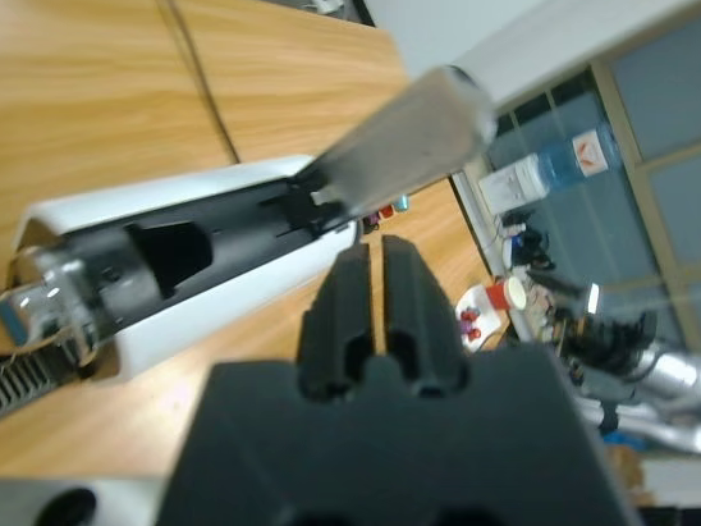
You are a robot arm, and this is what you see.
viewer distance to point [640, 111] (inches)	92.9
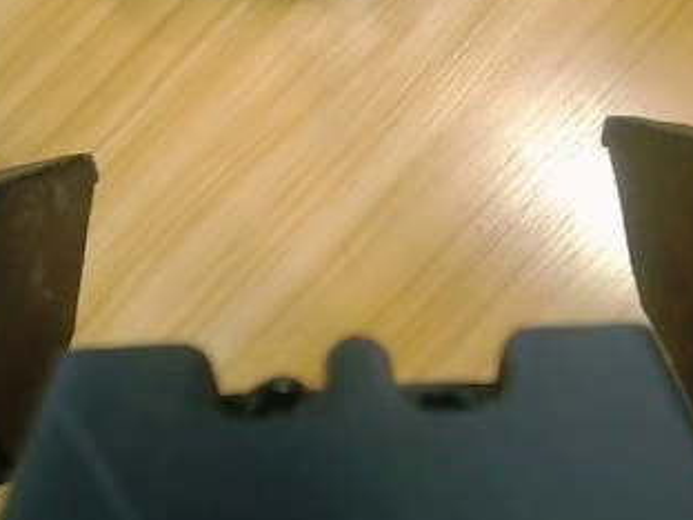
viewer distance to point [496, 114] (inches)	10.1
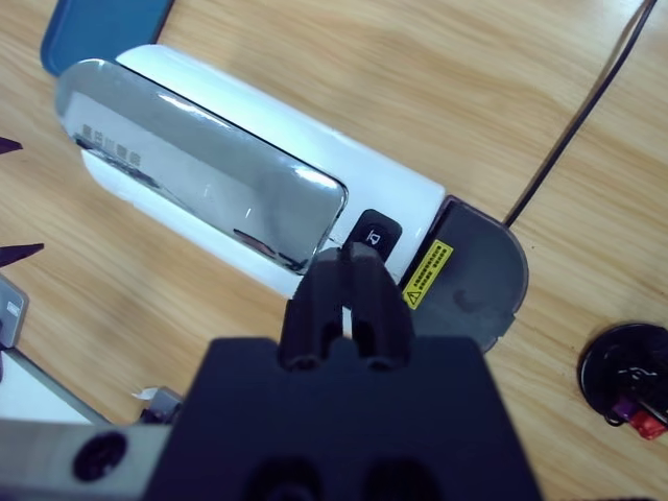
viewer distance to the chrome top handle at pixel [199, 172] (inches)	6.1
